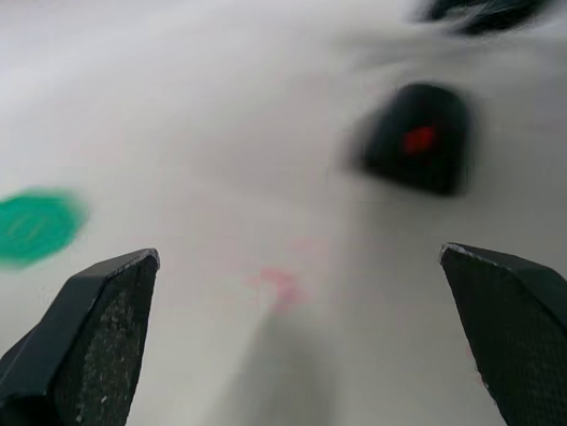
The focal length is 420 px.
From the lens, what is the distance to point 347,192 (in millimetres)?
241

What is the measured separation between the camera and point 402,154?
0.231 meters

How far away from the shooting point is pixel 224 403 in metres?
0.142

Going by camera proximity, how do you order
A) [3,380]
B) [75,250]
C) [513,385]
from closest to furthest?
[3,380] → [513,385] → [75,250]

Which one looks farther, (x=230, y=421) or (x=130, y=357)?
(x=230, y=421)

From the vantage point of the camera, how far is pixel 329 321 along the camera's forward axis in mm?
172

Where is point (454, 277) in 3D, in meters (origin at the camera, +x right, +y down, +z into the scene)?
(0.039, 0.015, 0.099)

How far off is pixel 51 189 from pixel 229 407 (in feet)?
0.520

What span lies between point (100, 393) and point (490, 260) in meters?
0.075

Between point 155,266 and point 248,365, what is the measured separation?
74 millimetres

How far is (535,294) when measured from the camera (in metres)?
0.071

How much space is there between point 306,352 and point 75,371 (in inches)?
4.49

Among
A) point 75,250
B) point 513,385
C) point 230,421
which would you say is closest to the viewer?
point 513,385

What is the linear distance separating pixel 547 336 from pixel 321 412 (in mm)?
94

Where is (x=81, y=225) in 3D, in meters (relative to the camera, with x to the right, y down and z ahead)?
(-0.101, 0.006, 0.206)

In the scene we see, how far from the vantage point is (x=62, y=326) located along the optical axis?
0.061 meters

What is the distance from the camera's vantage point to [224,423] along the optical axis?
0.449 ft

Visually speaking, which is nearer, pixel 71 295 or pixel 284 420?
pixel 71 295

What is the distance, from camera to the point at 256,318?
0.172 metres

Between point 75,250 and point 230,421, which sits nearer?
point 230,421

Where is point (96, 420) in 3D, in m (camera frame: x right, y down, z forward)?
(-0.029, 0.032, 0.064)

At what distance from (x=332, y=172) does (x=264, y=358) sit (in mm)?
129

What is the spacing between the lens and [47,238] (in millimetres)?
195
